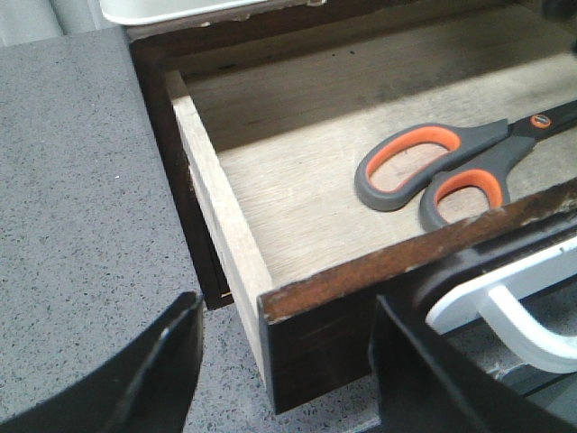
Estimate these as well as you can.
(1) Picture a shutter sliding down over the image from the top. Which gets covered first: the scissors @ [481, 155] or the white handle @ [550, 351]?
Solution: the scissors
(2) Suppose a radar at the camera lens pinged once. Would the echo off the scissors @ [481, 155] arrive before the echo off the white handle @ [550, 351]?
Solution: no
